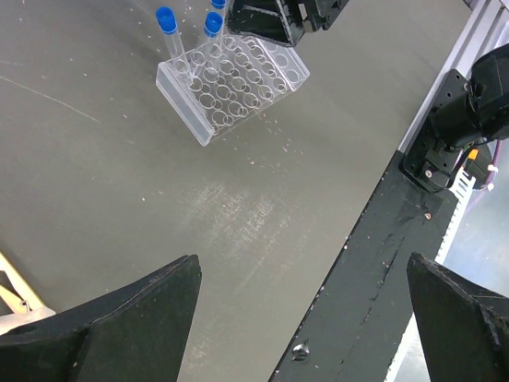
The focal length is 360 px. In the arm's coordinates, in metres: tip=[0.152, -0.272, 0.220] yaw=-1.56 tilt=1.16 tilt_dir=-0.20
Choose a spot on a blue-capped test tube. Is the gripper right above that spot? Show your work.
Blue-capped test tube: at (164, 14)
Going straight down, the gripper lands at: (211, 286)
Gap right in the picture ≈ -0.065 m
Gap up in the picture ≈ 0.194 m
Picture right, in the arm's axes = (cos(yaw), sin(yaw)) = (cos(-1.56), sin(-1.56)) = (0.011, -1.000)
Picture up, in the arm's axes = (-sin(yaw), cos(yaw)) = (1.000, 0.011)
Move = gap right × picture right + gap up × picture up = -0.065 × (0.011, -1.000) + 0.194 × (1.000, 0.011) = (0.193, 0.067) m
Goal = tip + move = (0.152, -0.272) + (0.193, 0.067) = (0.345, -0.205) m
Length of the move = √(0.193² + 0.067²) = 0.204 m
Lined up (within 0.02 m)? 0.204 ≥ 0.02, so no
